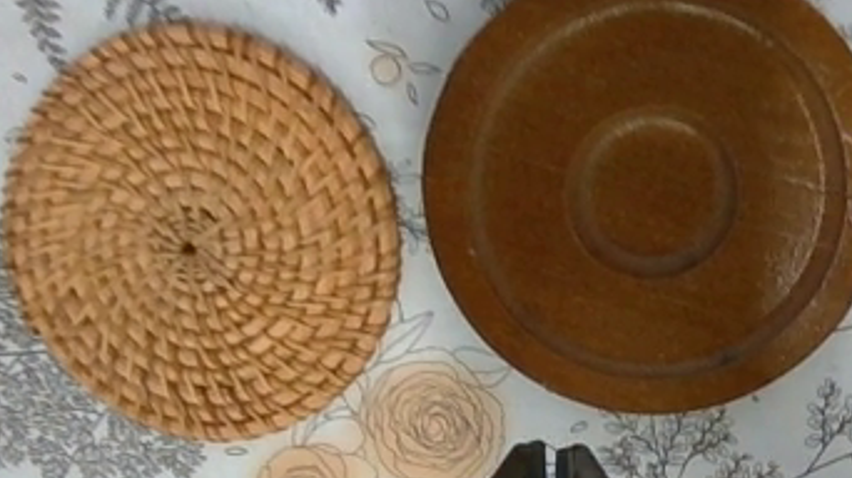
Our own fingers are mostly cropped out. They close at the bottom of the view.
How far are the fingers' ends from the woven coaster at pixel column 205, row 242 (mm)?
140 millimetres

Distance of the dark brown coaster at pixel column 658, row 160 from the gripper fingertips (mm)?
105 millimetres

